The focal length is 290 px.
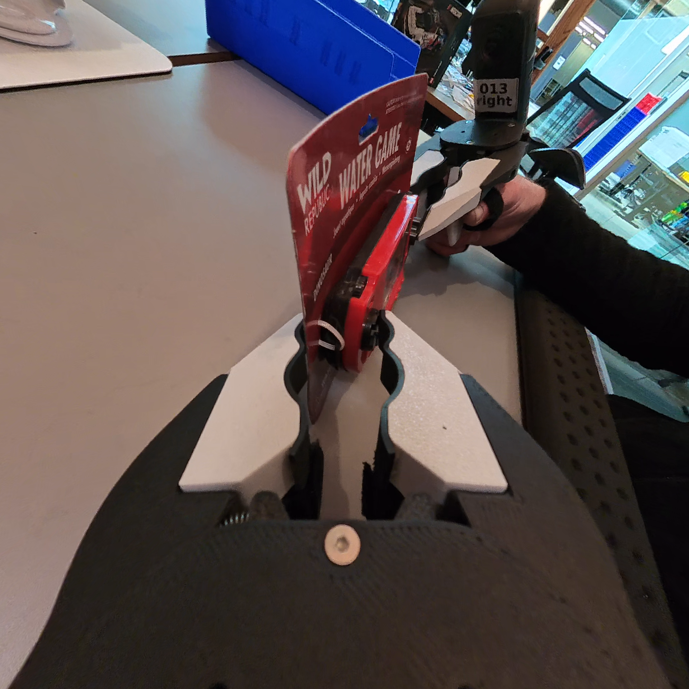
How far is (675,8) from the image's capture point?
3597 mm

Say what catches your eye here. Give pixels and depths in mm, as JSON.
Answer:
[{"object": "grey table", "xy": [130, 223], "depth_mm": 205}, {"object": "pale mat", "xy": [74, 63], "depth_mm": 267}, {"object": "red handheld toy", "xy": [376, 276], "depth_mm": 138}, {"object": "blue plastic bin", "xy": [309, 48], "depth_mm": 395}, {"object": "dark red backing card", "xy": [346, 193], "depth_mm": 120}]

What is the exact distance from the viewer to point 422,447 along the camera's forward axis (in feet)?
0.229

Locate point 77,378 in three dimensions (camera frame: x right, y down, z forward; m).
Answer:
(-0.134, 0.017, 0.145)

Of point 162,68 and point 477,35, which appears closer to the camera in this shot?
point 477,35

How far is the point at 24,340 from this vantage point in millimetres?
144

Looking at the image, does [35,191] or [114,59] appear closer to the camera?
[35,191]

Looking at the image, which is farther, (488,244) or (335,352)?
(488,244)

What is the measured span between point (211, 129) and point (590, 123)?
2.475 m

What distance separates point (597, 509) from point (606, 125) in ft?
17.739

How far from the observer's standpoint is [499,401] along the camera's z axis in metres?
0.262

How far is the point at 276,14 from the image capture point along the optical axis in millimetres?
380

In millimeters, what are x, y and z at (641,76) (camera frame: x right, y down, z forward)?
(3640, -3284, 3544)

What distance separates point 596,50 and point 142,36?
22.227ft

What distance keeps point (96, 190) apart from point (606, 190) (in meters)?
5.387

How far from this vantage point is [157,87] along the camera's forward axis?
0.307 meters

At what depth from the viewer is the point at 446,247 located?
329 mm

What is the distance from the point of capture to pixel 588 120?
178.6 cm
